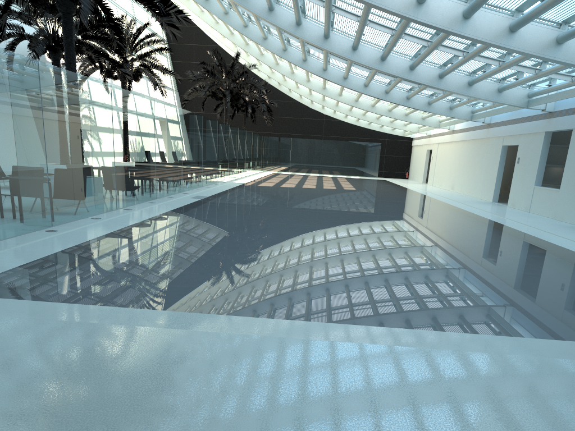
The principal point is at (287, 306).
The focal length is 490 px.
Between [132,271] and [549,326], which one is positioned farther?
[132,271]

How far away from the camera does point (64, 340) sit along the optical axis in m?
3.75

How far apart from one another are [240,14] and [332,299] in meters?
17.9

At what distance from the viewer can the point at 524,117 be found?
17.7 metres

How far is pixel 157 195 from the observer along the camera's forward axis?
14.0 meters

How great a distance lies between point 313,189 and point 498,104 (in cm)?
805

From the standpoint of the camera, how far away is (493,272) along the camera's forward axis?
7.24 metres

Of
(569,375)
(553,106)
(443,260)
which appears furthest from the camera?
(553,106)

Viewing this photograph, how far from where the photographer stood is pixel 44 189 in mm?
8232

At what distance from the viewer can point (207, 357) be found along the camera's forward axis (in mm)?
3597

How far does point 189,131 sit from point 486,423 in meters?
16.2

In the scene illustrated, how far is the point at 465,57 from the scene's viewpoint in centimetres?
1264

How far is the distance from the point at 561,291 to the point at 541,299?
696 mm

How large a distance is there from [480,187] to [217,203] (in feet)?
44.6

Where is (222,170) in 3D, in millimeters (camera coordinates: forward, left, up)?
(23195, 3073, 6432)

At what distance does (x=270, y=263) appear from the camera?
22.9ft

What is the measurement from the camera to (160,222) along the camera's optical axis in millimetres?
10092

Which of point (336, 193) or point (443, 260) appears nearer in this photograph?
point (443, 260)

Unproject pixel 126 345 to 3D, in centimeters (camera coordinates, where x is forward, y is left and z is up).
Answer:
(371, 122, -30)

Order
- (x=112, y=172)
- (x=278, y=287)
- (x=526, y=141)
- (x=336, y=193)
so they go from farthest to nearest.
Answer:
(x=336, y=193) > (x=526, y=141) > (x=112, y=172) > (x=278, y=287)

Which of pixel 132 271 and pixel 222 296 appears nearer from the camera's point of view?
pixel 222 296

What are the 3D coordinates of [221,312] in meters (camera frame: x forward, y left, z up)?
(4.73, 0.64, -0.06)

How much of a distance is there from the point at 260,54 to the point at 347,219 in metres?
18.6
